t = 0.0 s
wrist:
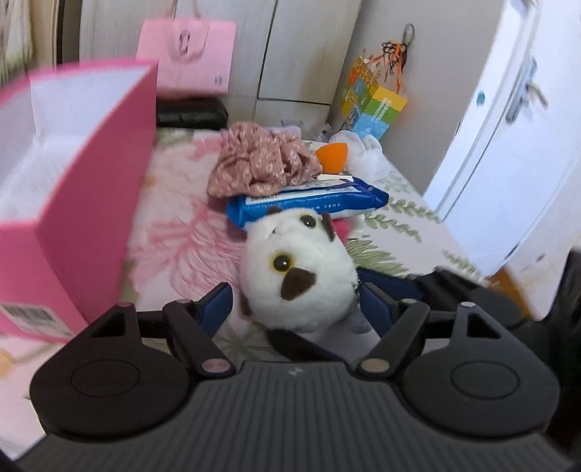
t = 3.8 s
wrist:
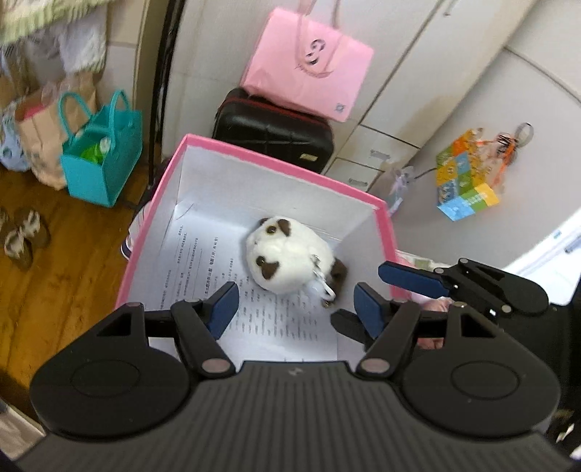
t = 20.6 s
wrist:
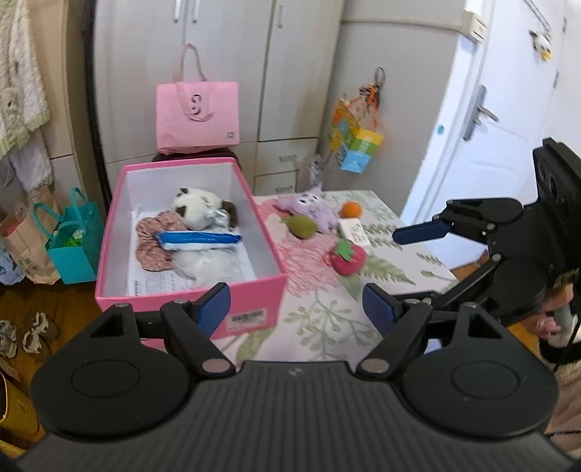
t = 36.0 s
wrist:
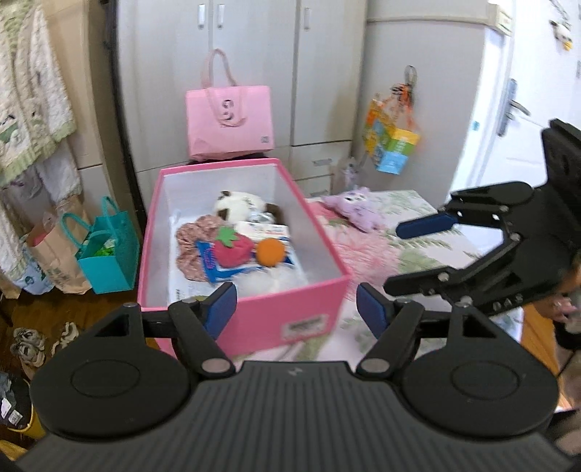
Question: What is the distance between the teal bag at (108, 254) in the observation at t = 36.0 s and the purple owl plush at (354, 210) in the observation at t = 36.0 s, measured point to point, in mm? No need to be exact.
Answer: 869 millimetres or so.

